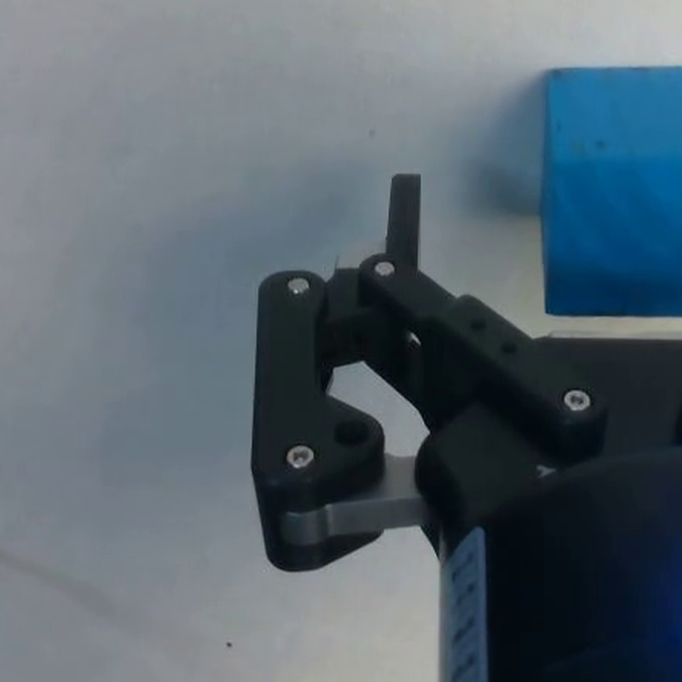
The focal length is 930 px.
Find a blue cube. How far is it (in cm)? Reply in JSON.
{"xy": [652, 152], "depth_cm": 22.4}
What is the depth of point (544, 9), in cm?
25.3
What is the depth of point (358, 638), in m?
0.459
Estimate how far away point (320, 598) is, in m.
0.439
